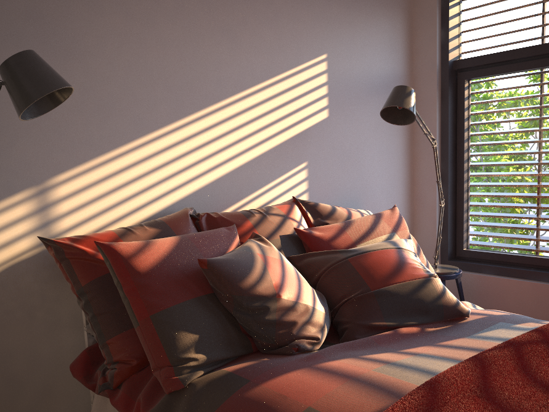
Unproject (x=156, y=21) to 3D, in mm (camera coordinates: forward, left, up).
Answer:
(2648, 564, 876)

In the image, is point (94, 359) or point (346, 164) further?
point (346, 164)

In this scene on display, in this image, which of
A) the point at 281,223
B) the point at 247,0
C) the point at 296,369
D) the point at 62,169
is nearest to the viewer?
the point at 296,369

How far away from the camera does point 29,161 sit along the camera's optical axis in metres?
2.28

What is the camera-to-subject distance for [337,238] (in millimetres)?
2727

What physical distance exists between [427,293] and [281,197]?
46.0 inches

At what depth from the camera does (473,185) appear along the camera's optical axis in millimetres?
3876

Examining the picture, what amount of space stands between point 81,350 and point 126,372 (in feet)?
1.77

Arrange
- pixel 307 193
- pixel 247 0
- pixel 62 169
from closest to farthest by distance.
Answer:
1. pixel 62 169
2. pixel 247 0
3. pixel 307 193

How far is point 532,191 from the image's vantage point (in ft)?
11.7

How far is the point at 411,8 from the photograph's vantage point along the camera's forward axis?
3.93 meters

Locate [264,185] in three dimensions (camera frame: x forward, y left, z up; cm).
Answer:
(311, 6, 11)

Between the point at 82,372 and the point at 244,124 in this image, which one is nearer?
the point at 82,372

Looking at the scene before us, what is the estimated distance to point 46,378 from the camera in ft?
7.67

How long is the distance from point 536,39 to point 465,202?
1117mm

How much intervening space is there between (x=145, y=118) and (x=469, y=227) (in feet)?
8.05

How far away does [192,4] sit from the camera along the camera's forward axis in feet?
9.11

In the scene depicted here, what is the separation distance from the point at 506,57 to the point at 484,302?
1.60 meters

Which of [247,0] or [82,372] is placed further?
[247,0]

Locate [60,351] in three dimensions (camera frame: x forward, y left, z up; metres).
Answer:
(2.38, 0.96, -0.65)

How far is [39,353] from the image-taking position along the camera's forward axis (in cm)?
232

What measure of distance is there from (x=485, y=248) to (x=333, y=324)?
193 cm

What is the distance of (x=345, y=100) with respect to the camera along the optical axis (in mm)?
3532
